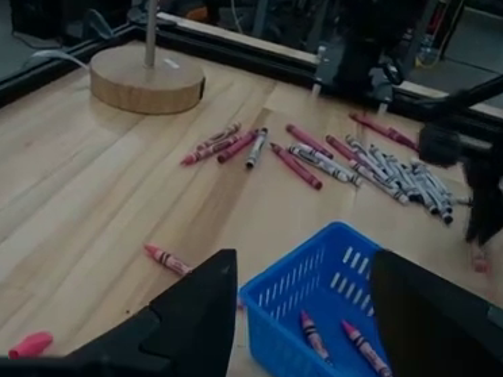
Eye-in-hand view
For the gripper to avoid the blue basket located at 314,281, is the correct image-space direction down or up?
up

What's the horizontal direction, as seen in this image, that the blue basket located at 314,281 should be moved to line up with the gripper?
left

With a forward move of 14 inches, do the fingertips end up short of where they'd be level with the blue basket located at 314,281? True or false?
false

